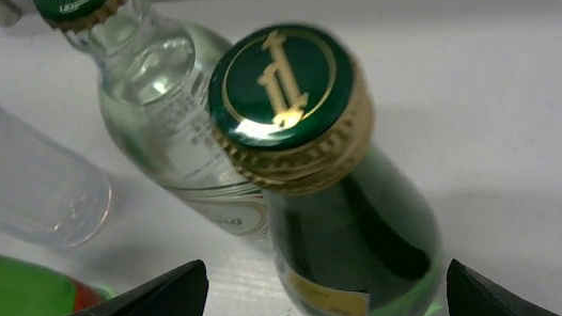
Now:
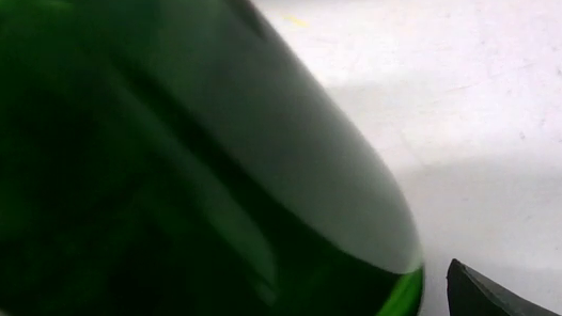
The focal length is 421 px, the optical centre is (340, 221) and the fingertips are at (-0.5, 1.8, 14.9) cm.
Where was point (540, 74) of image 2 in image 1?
[537, 105]
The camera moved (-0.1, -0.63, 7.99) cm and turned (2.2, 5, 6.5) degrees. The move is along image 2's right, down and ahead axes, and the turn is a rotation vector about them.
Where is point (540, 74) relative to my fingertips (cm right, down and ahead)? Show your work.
Match in image 1: (537, 105)
Lens distortion: small
Without the rotation = (537, 105) rotated by (-2.2, -5, -6.5) degrees = (480, 107)
Parallax in x = 480 - 540 = -60 px
Pixels from centre = 480 - 340 = 140 px
Depth = (focal length * move right - pixels from centre * move ahead) / parallax = (421 * (-0.1) - 140 * 7.99) / (-60) = (-42.1 - 1118.6) / (-60) = -1160.7 / (-60) = 19.3 cm
Right of the camera ≈ 9.3 cm
Down from the camera ≈ -6.9 cm
From the fingertips = (right, down, depth) - fingertips = (9.3, -6.9, 19.3) - (-0.5, 1.8, 14.9) = (9.8, -8.7, 4.4) cm
Would closing now pinch that exact spot? no
